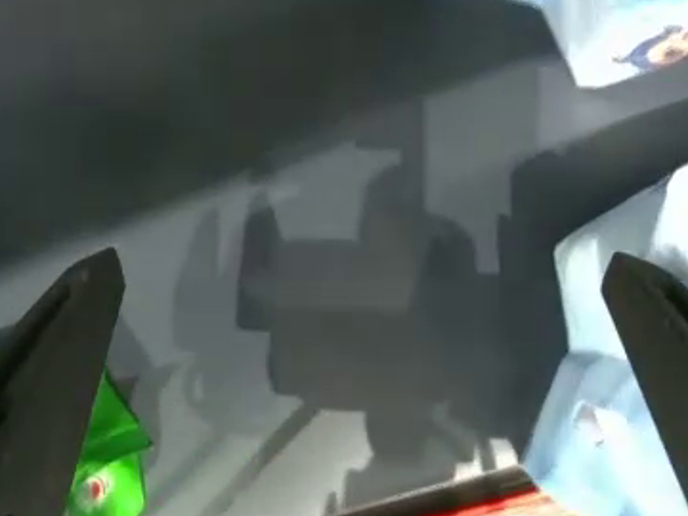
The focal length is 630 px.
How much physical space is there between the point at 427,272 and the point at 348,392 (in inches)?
2.00

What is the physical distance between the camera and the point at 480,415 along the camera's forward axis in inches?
8.29

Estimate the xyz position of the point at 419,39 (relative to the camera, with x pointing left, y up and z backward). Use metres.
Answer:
(-0.028, 0.081, -0.241)

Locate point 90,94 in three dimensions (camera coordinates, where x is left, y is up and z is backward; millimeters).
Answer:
(107, 69, -265)

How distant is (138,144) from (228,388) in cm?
10.7

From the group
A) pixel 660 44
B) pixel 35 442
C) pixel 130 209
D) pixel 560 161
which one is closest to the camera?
pixel 35 442

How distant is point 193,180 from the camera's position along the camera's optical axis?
247mm

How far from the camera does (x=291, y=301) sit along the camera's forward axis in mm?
230

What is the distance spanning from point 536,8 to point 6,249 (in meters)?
0.229

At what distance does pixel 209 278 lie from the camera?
0.780 feet

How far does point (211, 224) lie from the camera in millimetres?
242

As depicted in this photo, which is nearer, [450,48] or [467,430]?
[467,430]

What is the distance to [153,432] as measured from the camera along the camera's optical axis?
0.229 meters

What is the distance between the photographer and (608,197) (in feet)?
0.722

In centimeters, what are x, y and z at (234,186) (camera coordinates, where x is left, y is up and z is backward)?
(4.2, 2.7, -24.3)

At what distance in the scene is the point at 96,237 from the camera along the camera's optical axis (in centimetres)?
25.1

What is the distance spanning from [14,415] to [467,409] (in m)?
0.157

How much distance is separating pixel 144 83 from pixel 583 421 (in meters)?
0.210

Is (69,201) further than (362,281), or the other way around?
(69,201)

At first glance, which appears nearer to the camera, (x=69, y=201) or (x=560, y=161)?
(x=560, y=161)

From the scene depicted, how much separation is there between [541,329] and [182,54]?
17.6 centimetres

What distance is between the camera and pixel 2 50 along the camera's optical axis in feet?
0.915

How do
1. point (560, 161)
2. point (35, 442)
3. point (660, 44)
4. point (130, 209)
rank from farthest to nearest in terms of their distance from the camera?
1. point (130, 209)
2. point (560, 161)
3. point (660, 44)
4. point (35, 442)
